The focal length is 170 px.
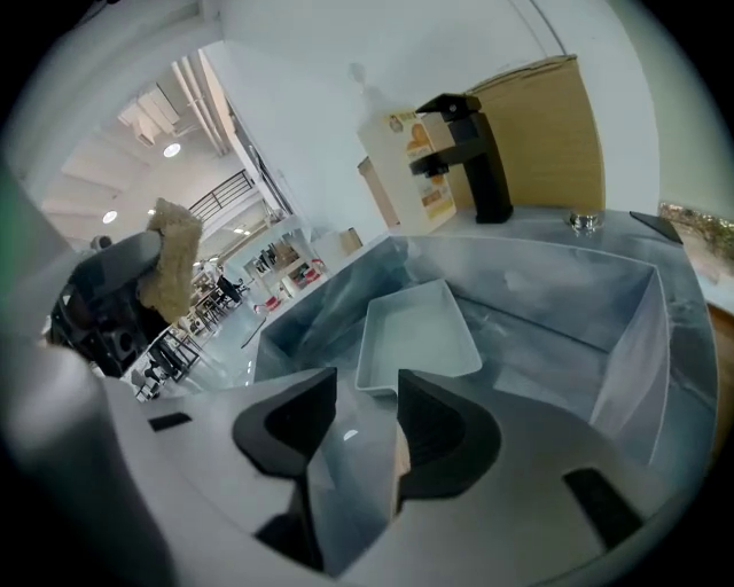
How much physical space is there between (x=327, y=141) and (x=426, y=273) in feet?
2.249

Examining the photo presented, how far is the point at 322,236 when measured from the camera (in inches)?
43.07

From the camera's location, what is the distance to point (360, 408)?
0.726 feet

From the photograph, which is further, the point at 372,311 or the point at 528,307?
the point at 372,311

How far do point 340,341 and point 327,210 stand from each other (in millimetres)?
981

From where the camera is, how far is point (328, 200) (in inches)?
37.98

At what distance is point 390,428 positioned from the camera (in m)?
0.183

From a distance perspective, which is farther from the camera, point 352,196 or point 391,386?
point 352,196

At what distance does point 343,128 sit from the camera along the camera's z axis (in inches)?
18.53

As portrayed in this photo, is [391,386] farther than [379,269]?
No

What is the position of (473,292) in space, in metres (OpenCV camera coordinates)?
(0.181, 0.007, 0.274)

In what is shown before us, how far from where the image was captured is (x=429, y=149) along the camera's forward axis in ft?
0.756

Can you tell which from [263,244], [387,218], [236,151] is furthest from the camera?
[236,151]

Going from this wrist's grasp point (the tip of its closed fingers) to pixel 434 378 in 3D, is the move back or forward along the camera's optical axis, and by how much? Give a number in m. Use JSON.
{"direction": "back", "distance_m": 0.030}

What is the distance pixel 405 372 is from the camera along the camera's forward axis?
89 millimetres

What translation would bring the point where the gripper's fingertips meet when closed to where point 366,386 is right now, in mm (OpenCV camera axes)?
(4, 92, 130)

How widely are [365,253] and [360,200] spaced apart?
457 mm

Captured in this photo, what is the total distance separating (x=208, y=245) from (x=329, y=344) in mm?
6803

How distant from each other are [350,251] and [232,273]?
31.78 inches

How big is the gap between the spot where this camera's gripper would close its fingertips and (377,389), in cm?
12.5

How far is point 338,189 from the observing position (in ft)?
2.579

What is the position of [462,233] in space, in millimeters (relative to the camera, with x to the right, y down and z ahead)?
(138, -81, 229)

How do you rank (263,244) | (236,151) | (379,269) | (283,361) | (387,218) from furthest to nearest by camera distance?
(236,151) > (263,244) > (387,218) > (379,269) > (283,361)

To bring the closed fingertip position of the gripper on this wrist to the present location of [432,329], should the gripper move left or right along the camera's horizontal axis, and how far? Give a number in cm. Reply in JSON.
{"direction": "right", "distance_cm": 11.8}

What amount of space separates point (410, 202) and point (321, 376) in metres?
0.278

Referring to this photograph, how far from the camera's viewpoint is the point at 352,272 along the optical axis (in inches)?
14.14

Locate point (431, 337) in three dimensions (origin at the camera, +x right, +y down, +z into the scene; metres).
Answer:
(0.105, 0.080, 0.272)
